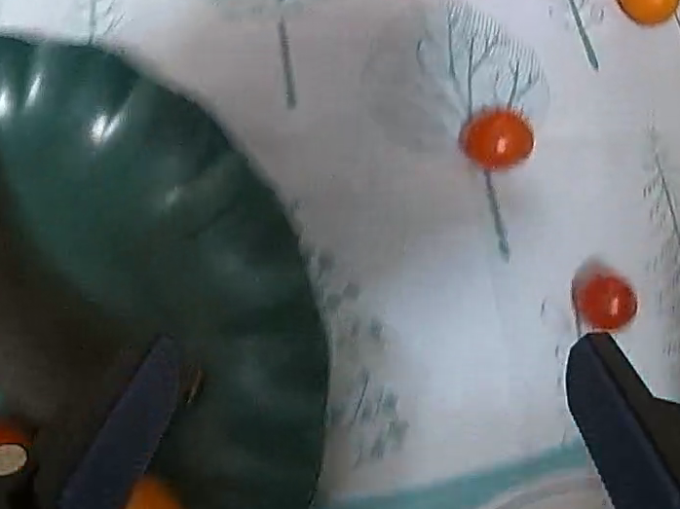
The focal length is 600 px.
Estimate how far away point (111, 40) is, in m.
0.237
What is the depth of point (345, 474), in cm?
20.8
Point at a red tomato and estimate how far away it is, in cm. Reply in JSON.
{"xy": [495, 136], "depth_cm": 24.8}
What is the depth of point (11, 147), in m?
0.202
